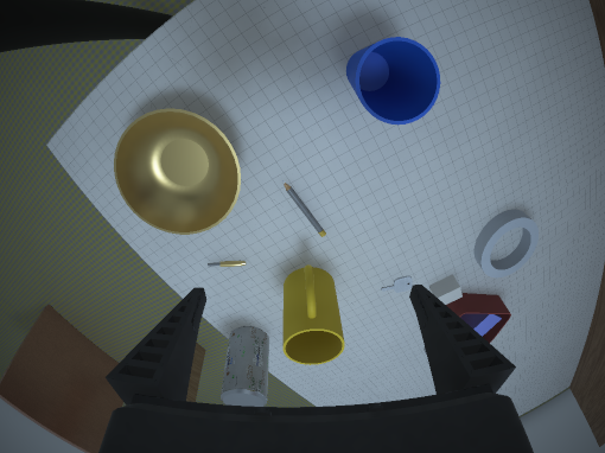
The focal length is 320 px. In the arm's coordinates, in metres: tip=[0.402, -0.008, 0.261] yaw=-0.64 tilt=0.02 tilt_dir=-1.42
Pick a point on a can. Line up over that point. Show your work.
Can: pixel (246, 368)
Going straight down, the gripper lands at: (297, 148)
Gap right in the image ≈ -0.072 m
Gap up in the image ≈ -0.280 m
Image right, in the arm's axes = (cos(yaw), sin(yaw)) = (cos(-0.64), sin(-0.64)) = (0.802, -0.597)
Image up, in the arm's axes = (-sin(yaw), cos(yaw)) = (0.597, 0.802)
Move = gap right × image right + gap up × image up = -0.072 × (0.802, -0.597) + (-0.280) × (0.597, 0.802) = (-0.225, -0.182) m
Target = tip + move = (0.402, -0.008) + (-0.225, -0.182) = (0.177, -0.190) m
Distance to move = √((-0.225)² + (-0.182)²) = 0.289 m
Lined up to begin with (within 0.02 m)? 0.289 ≥ 0.02, so no
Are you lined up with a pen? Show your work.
Pen: pixel (304, 209)
Going straight down, the gripper lands at: (297, 148)
Gap right in the image ≈ 0.008 m
Gap up in the image ≈ -0.071 m
Image right, in the arm's axes = (cos(yaw), sin(yaw)) = (cos(-0.64), sin(-0.64)) = (0.802, -0.597)
Image up, in the arm's axes = (-sin(yaw), cos(yaw)) = (0.597, 0.802)
Move = gap right × image right + gap up × image up = 0.008 × (0.802, -0.597) + (-0.071) × (0.597, 0.802) = (-0.036, -0.062) m
Target = tip + move = (0.402, -0.008) + (-0.036, -0.062) = (0.366, -0.070) m
Distance to move = √((-0.036)² + (-0.062)²) = 0.072 m
Lined up (within 0.02 m)? 0.072 ≥ 0.02, so no
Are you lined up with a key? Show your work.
Key: pixel (400, 285)
Going straight down, the gripper lands at: (297, 148)
Gap right in the image ≈ 0.151 m
Gap up in the image ≈ -0.201 m
Image right, in the arm's axes = (cos(yaw), sin(yaw)) = (cos(-0.64), sin(-0.64)) = (0.802, -0.597)
Image up, in the arm's axes = (-sin(yaw), cos(yaw)) = (0.597, 0.802)
Move = gap right × image right + gap up × image up = 0.151 × (0.802, -0.597) + (-0.201) × (0.597, 0.802) = (0.001, -0.251) m
Target = tip + move = (0.402, -0.008) + (0.001, -0.251) = (0.403, -0.259) m
Distance to move = √(0.001² + (-0.251)²) = 0.251 m
Lined up (within 0.02 m)? 0.251 ≥ 0.02, so no
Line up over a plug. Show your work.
Plug: pixel (229, 263)
Going straight down, the gripper lands at: (297, 148)
Gap right in the image ≈ -0.088 m
Gap up in the image ≈ -0.151 m
Image right, in the arm's axes = (cos(yaw), sin(yaw)) = (cos(-0.64), sin(-0.64)) = (0.802, -0.597)
Image up, in the arm's axes = (-sin(yaw), cos(yaw)) = (0.597, 0.802)
Move = gap right × image right + gap up × image up = -0.088 × (0.802, -0.597) + (-0.151) × (0.597, 0.802) = (-0.161, -0.069) m
Target = tip + move = (0.402, -0.008) + (-0.161, -0.069) = (0.241, -0.077) m
Distance to move = √((-0.161)² + (-0.069)²) = 0.175 m
Lined up to begin with (within 0.02 m)? 0.175 ≥ 0.02, so no
